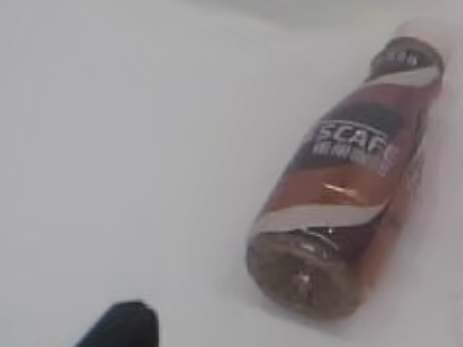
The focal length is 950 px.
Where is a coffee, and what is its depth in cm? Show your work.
Location: (347, 202)
Opposite edges: (303, 142), (409, 203)
Size in pixels = √((409 − 303)² + (203 − 142)²) = 122 px
Real size ≈ 5.4 cm
Distance from the camera = focal length × real size ÷ size in pixels = 950 × 5.4 ÷ 122 = 42.0 cm
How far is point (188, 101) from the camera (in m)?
0.515
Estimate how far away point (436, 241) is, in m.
0.451
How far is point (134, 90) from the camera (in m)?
0.523
